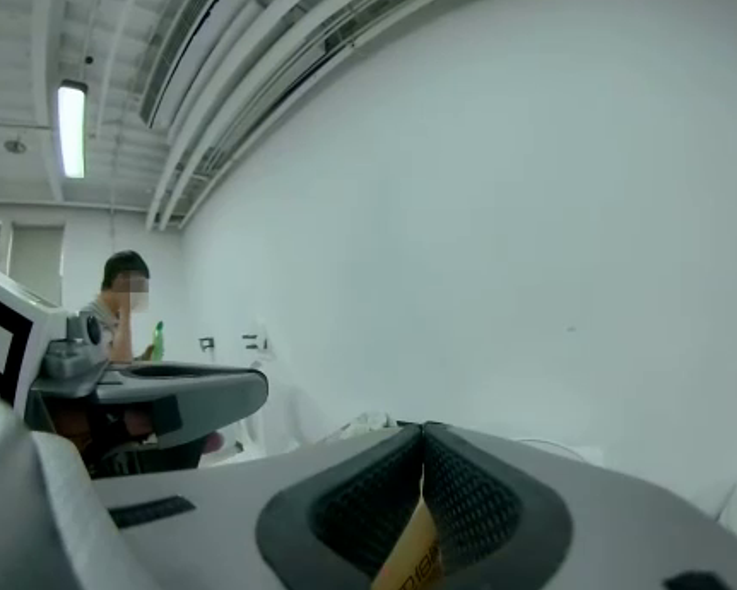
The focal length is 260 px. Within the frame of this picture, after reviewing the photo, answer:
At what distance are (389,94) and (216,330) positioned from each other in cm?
241.2

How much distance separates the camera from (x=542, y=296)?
0.651 meters

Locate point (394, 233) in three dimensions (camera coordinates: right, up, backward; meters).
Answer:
(0.097, 0.245, -1.008)

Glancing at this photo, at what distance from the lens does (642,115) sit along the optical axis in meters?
0.396

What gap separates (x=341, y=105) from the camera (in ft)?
4.022

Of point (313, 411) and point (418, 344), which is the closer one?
point (418, 344)

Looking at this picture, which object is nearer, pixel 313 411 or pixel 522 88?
pixel 522 88

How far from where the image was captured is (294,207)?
146.6 centimetres

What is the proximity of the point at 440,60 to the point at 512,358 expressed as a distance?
48.35 inches

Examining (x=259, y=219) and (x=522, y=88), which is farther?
(x=259, y=219)

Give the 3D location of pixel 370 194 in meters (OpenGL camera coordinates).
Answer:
(-0.002, 0.437, -1.086)

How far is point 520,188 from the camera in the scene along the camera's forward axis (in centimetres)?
67.9

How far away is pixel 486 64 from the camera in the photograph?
2.338ft

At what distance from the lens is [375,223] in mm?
1071

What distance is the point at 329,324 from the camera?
1.280m

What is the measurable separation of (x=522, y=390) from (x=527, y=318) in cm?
23.6

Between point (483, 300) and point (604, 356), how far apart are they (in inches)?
16.29

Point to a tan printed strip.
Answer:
(404, 587)
